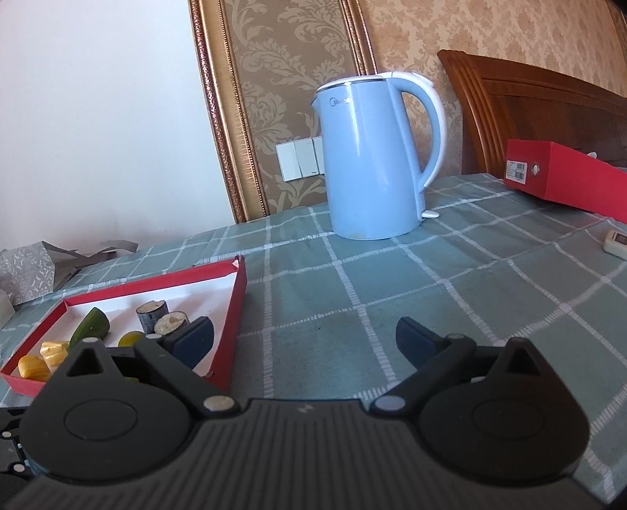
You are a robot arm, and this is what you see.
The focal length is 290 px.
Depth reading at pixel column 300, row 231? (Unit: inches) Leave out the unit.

19.6

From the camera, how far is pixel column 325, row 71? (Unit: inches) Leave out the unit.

23.8

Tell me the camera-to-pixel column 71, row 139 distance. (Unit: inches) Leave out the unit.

24.8

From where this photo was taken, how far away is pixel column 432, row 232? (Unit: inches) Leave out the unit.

15.4

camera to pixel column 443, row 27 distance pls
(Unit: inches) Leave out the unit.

24.4

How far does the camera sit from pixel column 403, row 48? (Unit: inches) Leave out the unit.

25.2

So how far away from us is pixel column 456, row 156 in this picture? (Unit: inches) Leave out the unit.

30.1

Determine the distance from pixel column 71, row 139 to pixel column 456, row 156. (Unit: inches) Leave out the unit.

46.2

